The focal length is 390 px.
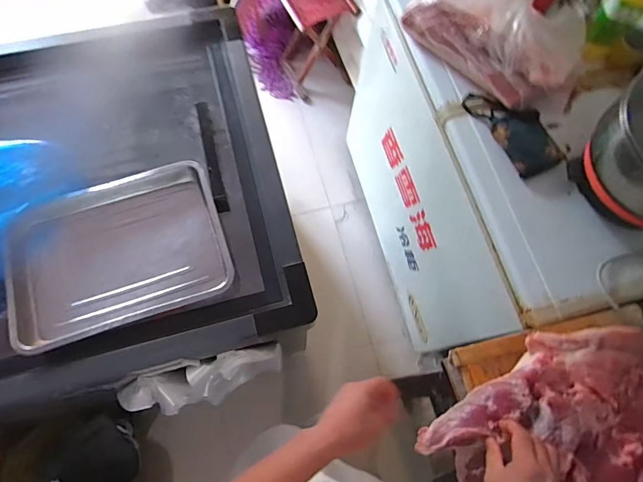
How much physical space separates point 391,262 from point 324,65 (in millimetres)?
1113

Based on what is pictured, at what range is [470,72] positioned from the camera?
0.887m

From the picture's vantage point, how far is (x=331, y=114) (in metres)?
2.050

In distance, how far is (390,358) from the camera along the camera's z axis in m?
1.800

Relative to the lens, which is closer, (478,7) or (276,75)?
(478,7)

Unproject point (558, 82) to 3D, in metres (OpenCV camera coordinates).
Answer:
(0.477, -0.319, 0.786)

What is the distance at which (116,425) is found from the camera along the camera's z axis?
1.253 m

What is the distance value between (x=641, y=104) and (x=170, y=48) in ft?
3.414

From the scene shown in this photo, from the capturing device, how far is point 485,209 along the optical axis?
868mm

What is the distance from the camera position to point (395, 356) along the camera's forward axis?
177.8 cm

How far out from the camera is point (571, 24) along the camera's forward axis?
0.815 metres

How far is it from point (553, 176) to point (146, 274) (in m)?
0.885

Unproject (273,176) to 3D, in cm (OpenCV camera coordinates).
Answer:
(-10.4, -14.0, 84.4)

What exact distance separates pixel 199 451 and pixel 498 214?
129.3 cm

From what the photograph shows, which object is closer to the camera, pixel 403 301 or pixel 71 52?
pixel 71 52

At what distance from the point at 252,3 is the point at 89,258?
5.613ft

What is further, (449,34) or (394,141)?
(394,141)

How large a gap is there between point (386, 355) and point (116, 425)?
1122 mm

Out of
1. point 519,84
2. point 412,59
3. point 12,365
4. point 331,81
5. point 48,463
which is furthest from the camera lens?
point 331,81

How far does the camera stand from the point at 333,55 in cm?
200.2

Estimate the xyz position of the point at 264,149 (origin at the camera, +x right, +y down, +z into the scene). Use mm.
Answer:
(-126, -205, 870)

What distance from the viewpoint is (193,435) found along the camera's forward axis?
1434mm

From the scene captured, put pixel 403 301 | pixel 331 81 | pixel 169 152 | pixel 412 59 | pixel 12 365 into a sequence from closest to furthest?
1. pixel 12 365
2. pixel 169 152
3. pixel 412 59
4. pixel 403 301
5. pixel 331 81
